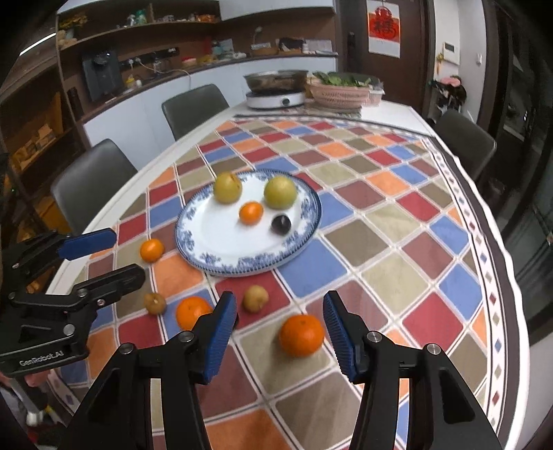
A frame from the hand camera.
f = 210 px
Taking the blue-and-white plate at (214, 241) as the reference point, is the big orange at (302, 332) to the right or to the left in the picture? Format: JSON
=> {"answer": "right"}
To reach where the big orange at (302, 332) sits, must the blue-and-white plate at (214, 241) move closer to the camera or farther from the camera? Format: JSON
=> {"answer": "closer"}
To drag the blue-and-white plate at (214, 241) across to the big orange at (302, 332), does it go up or down in the image? Format: JSON
=> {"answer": "down"}
In the robot's view, is the small yellow fruit at (256, 297) wider than 0.95 centimeters? Format: JSON
=> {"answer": true}
